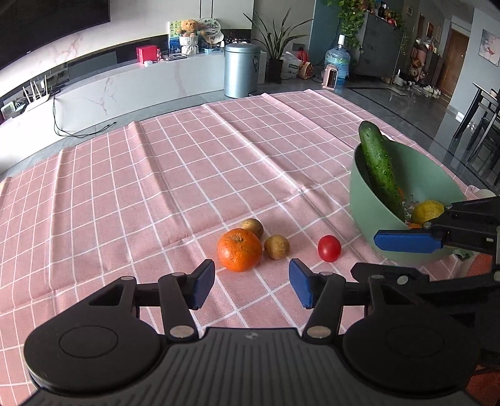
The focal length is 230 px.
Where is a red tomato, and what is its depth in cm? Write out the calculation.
Location: (329, 248)
Edge pixels: (329, 234), (329, 263)
Size in the image = 263 - 234 = 29 px
Physical size ≈ 3.1 cm
Distance from the camera = focal length * physical size / size in the image = 230 * 3.1 / 29 = 24.6 cm
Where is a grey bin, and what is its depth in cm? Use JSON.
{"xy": [242, 70], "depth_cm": 141.2}
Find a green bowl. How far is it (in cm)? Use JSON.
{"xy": [362, 200], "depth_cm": 23.2}
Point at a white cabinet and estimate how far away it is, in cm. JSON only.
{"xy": [141, 84], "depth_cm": 129.3}
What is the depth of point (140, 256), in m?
0.235
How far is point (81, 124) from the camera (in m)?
1.193
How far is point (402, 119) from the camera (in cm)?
177.1
